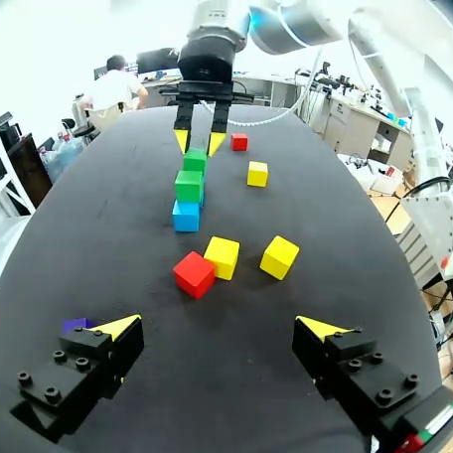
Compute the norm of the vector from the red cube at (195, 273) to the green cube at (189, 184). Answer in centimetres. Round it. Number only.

11

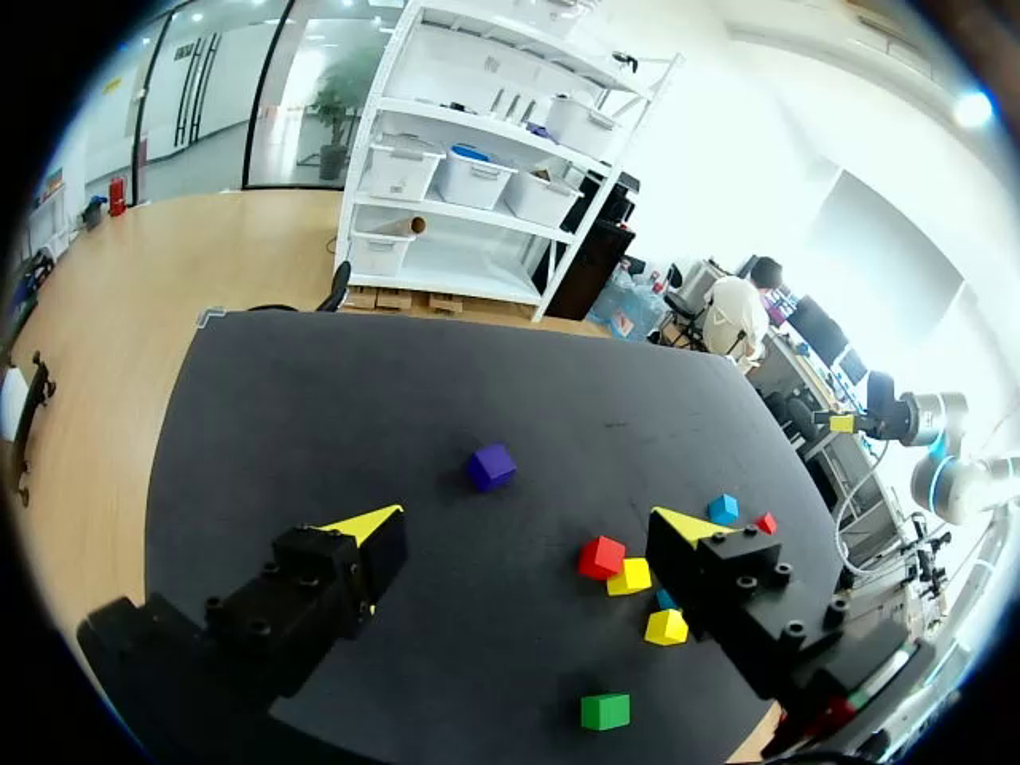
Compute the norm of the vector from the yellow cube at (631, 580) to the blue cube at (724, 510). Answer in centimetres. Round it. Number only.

21

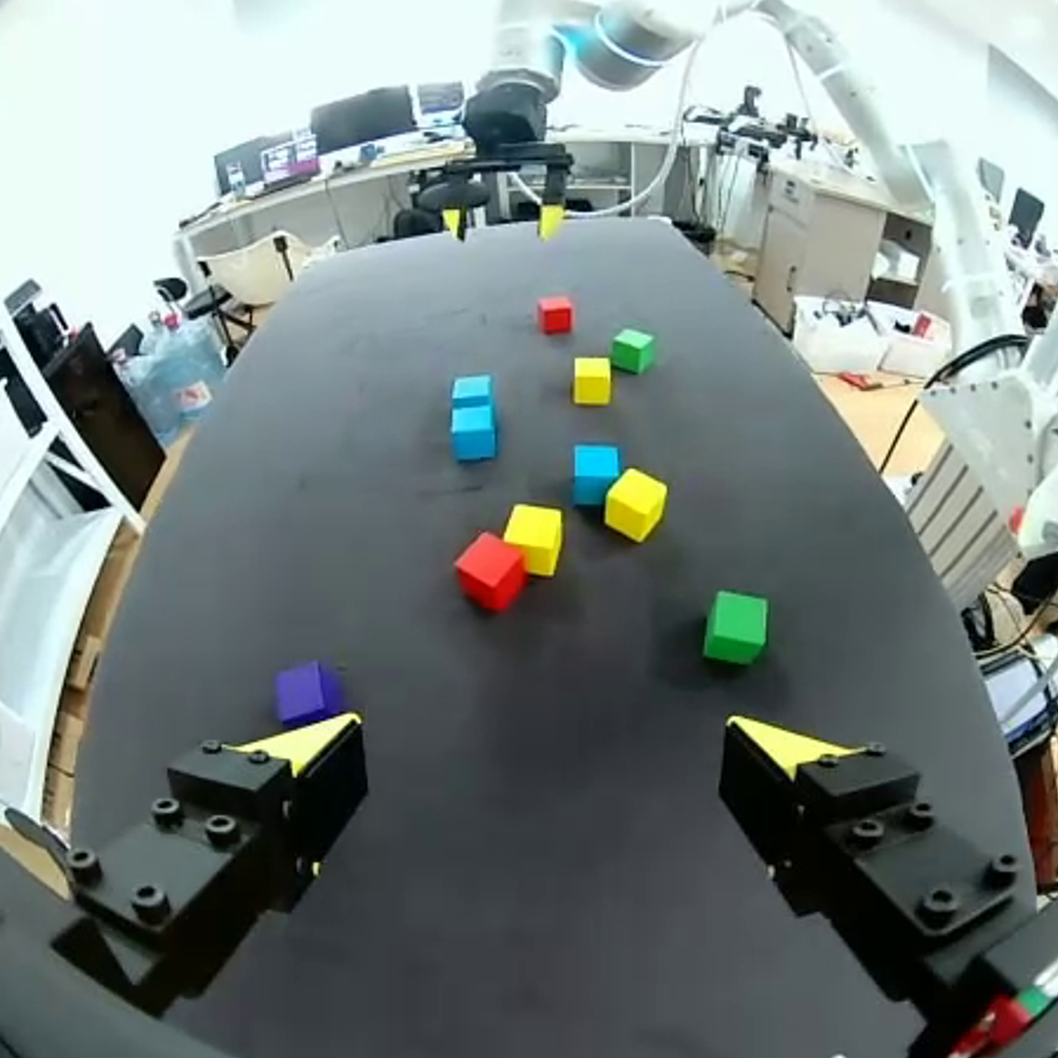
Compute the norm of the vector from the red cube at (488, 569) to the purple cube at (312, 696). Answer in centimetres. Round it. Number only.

13

